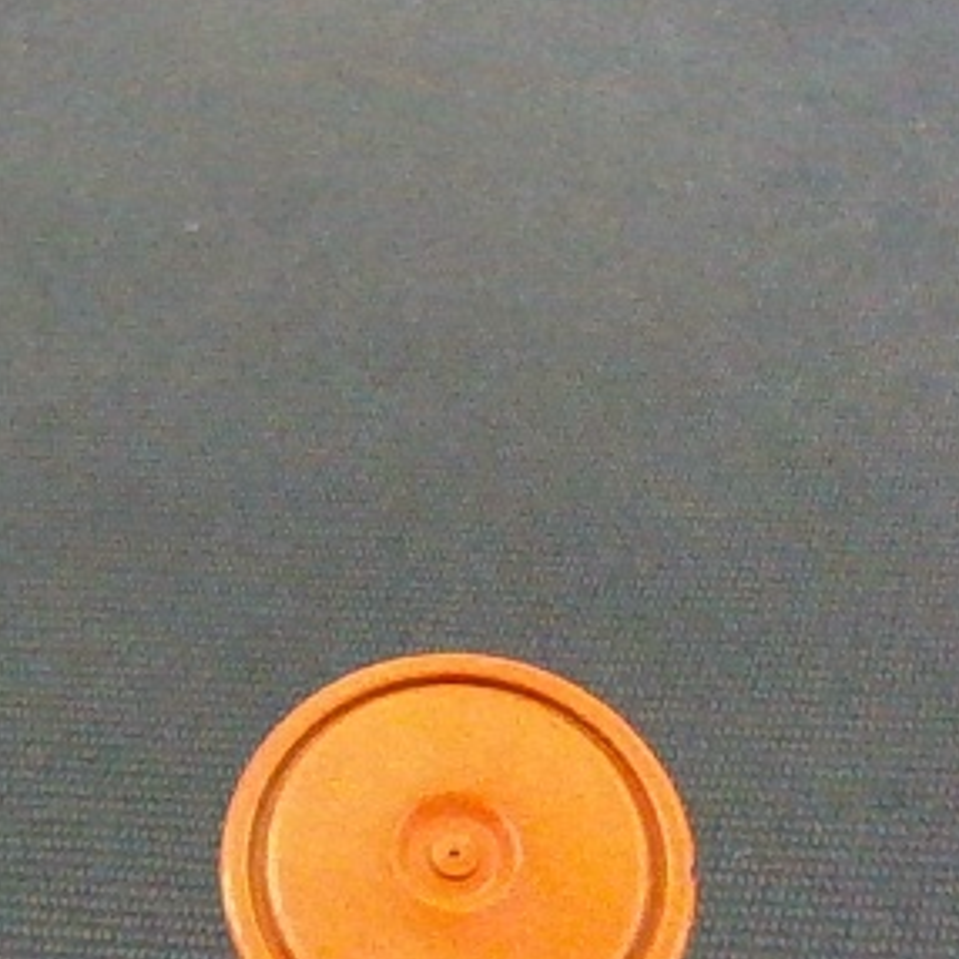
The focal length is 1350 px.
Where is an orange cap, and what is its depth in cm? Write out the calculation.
Pixel: (461, 850)
Edges: (222, 867), (691, 856)
Span in pixels = sqrt((691 - 222)**2 + (867 - 856)**2) = 469 px
Actual span ~ 4.3 cm
Distance from the camera = focal length * actual span / span in pixels = 1350 * 4.3 / 469 = 12.4 cm
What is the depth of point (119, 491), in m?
0.28
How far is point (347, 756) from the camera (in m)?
0.13
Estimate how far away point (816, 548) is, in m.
0.26
